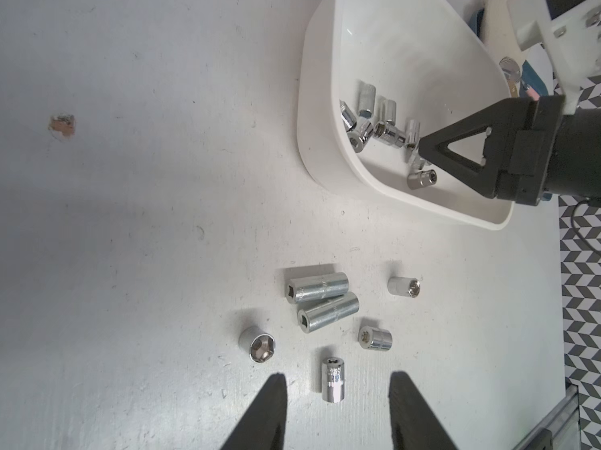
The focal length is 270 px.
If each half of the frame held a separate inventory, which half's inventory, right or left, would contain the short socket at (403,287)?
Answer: right
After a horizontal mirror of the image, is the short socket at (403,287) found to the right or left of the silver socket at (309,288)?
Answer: left
